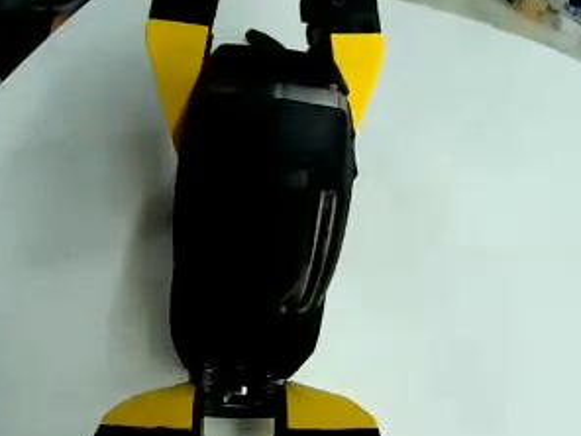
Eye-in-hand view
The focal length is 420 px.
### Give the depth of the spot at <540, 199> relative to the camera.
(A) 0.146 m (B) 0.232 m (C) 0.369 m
B

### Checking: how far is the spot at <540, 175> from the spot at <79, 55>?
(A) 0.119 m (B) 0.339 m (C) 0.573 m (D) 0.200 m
B

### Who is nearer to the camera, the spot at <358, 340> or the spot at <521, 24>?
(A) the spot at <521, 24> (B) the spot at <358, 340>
B

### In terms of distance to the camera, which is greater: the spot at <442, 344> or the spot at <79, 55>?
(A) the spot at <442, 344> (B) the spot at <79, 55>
B

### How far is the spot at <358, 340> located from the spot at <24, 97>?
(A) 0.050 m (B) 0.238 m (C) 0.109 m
B

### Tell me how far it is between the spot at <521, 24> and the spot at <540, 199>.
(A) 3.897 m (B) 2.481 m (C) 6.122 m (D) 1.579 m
A

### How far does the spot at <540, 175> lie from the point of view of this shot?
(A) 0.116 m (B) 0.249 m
B

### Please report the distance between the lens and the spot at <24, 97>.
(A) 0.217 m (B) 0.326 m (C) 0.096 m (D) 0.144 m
A

